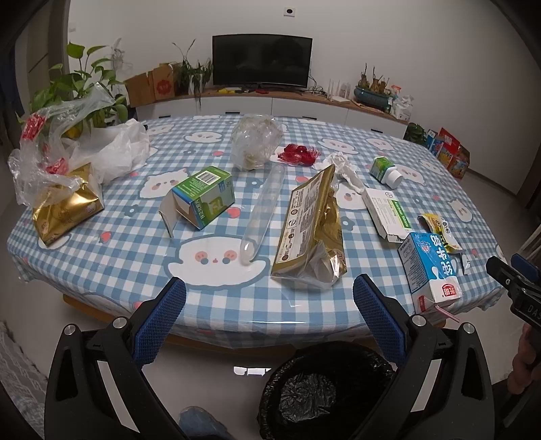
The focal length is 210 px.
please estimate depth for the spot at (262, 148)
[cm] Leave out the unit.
33.6
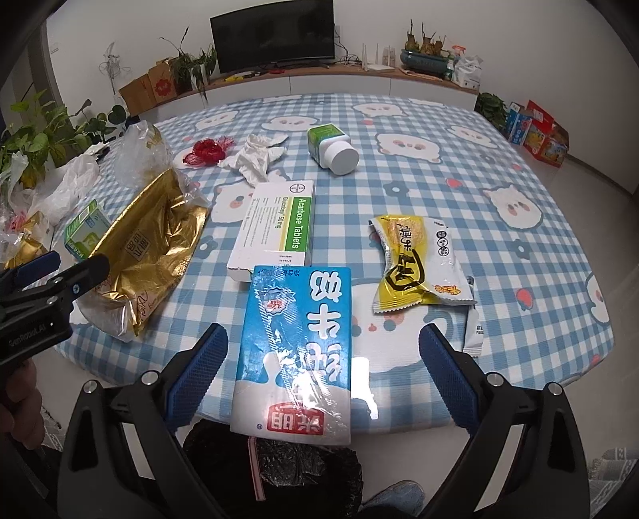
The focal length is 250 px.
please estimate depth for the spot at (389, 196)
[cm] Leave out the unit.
25.9
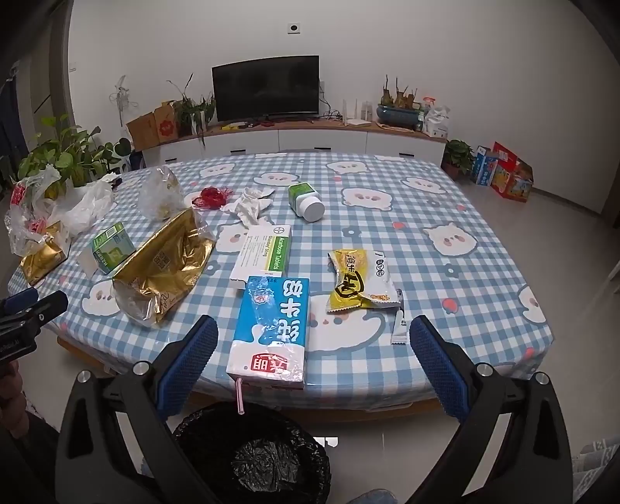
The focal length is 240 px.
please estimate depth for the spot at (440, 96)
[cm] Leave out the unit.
132.2
